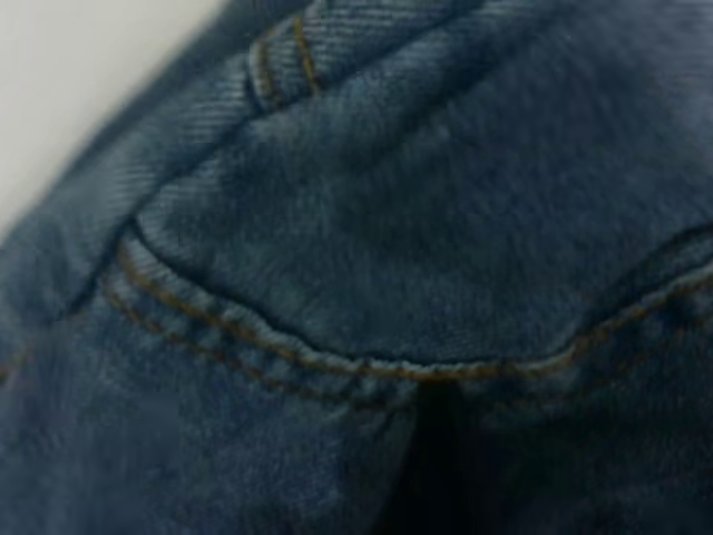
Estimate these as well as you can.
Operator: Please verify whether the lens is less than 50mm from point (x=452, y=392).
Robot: No
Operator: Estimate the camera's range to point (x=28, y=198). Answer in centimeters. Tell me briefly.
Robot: The z-distance from the camera to point (x=28, y=198) is 15cm.
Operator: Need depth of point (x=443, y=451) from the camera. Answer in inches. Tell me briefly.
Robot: The distance from the camera to point (x=443, y=451) is 4in.
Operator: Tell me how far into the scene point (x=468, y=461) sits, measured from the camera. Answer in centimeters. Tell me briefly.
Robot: From where the picture was taken, point (x=468, y=461) is about 10cm away.
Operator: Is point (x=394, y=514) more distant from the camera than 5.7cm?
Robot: Yes
